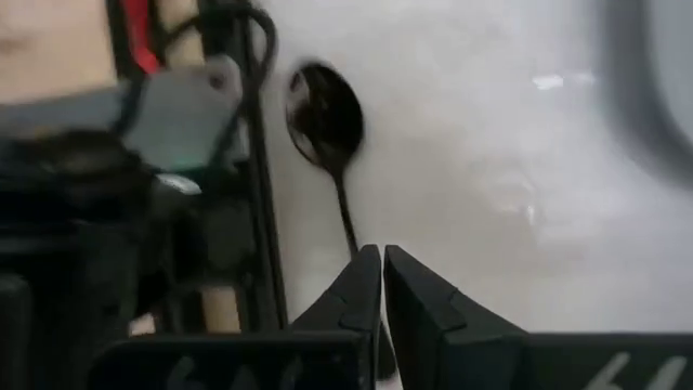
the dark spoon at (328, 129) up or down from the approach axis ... up
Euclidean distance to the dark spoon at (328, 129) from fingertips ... 0.116 m
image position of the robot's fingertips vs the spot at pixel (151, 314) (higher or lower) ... higher
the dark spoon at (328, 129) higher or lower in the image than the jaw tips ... higher
